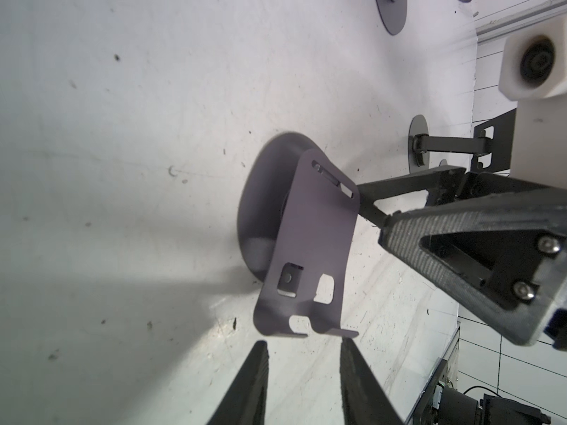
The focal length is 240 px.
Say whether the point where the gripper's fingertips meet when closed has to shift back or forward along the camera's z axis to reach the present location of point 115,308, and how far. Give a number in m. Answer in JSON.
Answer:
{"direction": "back", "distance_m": 0.017}

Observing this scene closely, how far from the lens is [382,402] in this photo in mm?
60

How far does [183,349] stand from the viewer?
0.09 metres

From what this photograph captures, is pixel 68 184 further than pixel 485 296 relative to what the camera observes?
No

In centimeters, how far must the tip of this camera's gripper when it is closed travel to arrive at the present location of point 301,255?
3.7

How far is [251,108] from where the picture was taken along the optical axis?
0.11m

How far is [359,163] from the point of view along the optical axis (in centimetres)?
18.4

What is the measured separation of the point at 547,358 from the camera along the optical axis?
499 mm

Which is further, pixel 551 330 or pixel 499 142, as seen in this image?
pixel 499 142

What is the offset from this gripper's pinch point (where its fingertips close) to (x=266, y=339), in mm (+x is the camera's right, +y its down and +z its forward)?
(-13, 12, 31)

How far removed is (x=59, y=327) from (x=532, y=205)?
0.538 ft

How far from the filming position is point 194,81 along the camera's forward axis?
0.09 meters

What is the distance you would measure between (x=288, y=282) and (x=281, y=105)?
82 millimetres

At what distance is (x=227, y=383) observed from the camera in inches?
4.31

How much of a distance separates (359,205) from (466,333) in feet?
2.27

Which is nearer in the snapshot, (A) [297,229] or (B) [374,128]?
(A) [297,229]

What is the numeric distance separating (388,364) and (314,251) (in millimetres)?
221

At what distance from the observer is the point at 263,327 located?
10.1 centimetres

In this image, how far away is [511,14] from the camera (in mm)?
527

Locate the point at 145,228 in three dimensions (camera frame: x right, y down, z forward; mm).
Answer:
(-46, 5, 82)

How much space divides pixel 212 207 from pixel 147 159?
2.8cm

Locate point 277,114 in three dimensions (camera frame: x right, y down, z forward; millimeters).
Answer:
(-2, -46, 119)

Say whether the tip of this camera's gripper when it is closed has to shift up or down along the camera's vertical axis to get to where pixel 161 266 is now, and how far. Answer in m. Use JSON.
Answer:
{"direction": "up", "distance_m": 0.033}

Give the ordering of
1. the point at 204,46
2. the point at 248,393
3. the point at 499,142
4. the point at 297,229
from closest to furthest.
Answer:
the point at 248,393
the point at 204,46
the point at 297,229
the point at 499,142

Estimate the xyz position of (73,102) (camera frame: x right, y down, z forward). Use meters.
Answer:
(-0.057, -0.028, 0.068)

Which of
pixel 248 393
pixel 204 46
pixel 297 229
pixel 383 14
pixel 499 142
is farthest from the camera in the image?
pixel 499 142

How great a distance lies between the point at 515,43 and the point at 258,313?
0.18 metres
